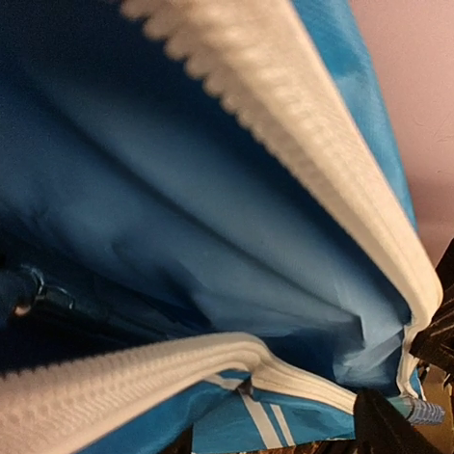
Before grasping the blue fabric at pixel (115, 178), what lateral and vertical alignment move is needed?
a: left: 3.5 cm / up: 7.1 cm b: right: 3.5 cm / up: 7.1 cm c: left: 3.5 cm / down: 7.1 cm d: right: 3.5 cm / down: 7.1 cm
a: left: 3.5 cm / up: 7.1 cm

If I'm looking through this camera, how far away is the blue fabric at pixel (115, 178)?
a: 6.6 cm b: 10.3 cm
a: 6.6 cm

